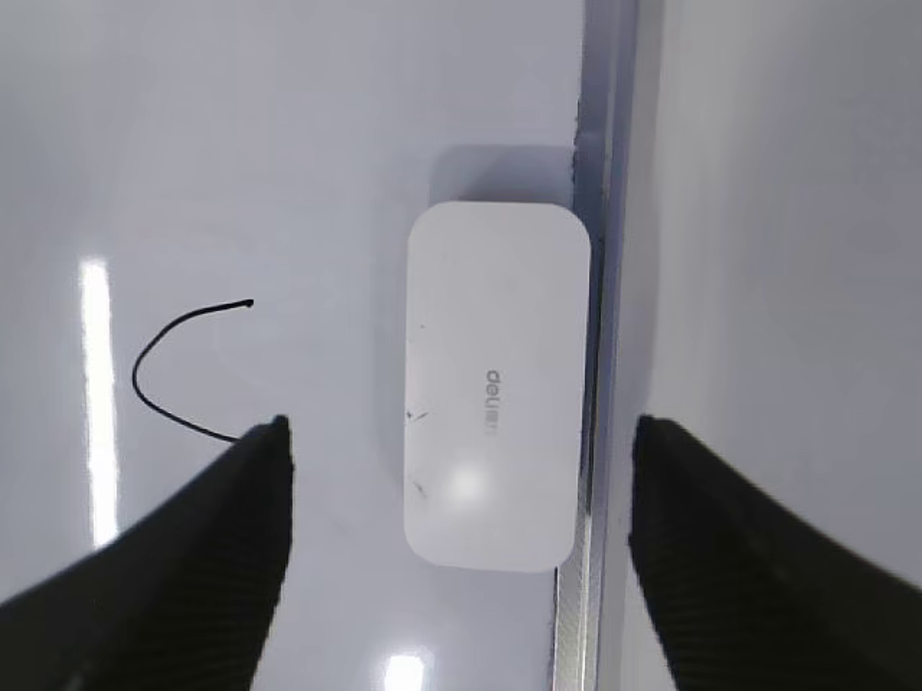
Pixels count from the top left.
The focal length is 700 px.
the white eraser located at <497, 272> width estimate: 2.3 in.
lens-to-white eraser located at <497, 272> distance: 9.1 in.
the white eraser located at <497, 272> size along longest axis: 5.1 in.
